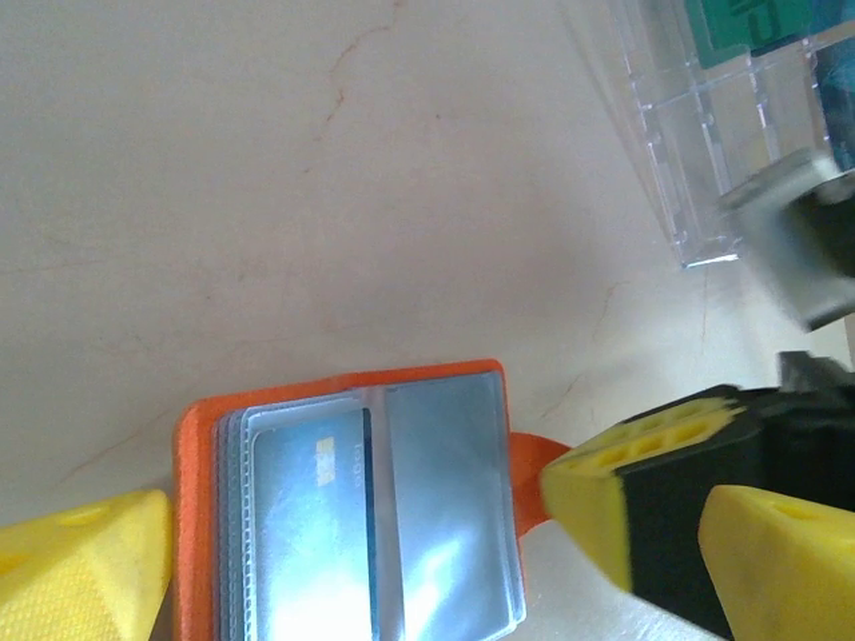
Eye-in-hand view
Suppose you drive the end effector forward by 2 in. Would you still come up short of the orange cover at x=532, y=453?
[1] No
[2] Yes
2
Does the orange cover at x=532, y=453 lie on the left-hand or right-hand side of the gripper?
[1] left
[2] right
2
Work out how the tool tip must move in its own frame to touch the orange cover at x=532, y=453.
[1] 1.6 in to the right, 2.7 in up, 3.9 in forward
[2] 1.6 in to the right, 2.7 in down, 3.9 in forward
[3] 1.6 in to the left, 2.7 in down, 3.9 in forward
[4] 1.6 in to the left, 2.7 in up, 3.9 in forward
2
